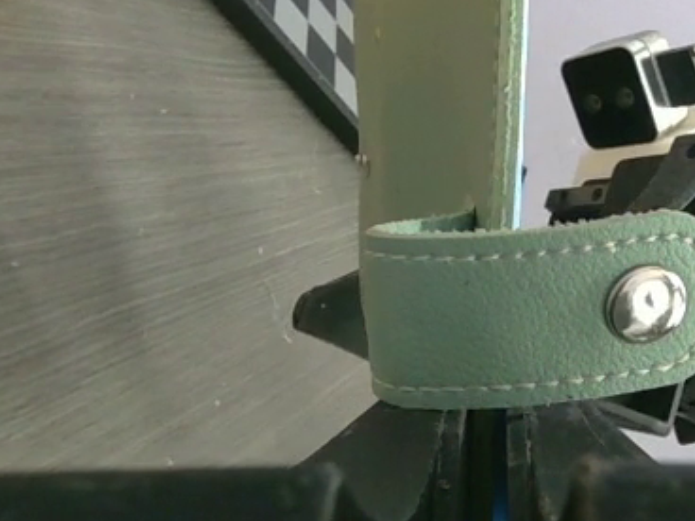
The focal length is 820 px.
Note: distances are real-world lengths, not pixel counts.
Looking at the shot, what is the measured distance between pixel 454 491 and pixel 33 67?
323mm

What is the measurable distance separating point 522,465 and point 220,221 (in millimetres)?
376

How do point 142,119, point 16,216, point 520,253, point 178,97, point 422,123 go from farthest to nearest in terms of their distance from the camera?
point 178,97 → point 142,119 → point 16,216 → point 422,123 → point 520,253

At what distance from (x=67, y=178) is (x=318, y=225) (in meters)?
0.205

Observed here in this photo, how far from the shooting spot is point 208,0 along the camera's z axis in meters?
0.506

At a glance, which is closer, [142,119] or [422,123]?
[422,123]

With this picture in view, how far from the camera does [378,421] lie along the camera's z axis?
0.318ft

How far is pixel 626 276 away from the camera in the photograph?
0.279ft

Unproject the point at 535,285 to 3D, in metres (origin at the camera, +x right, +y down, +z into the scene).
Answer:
(0.021, 0.003, 0.087)

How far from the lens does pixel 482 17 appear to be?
10.1 centimetres

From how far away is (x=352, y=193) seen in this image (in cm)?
60.2

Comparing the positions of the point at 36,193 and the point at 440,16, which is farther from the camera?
the point at 36,193

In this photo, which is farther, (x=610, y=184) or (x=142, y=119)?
(x=142, y=119)

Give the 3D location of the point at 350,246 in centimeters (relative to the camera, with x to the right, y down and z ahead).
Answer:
(0.5, -1.0, 57.2)

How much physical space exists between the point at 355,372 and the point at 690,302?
0.443 meters

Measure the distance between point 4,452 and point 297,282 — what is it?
22.3cm

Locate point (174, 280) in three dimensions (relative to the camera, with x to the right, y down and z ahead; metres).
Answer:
(-0.077, 0.009, 0.400)

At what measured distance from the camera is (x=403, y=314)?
0.301ft

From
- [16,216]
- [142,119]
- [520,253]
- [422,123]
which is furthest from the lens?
[142,119]

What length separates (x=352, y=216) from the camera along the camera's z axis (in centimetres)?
59.1

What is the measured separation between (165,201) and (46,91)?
0.073 m

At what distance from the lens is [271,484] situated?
0.118 feet

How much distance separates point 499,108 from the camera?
0.100 meters
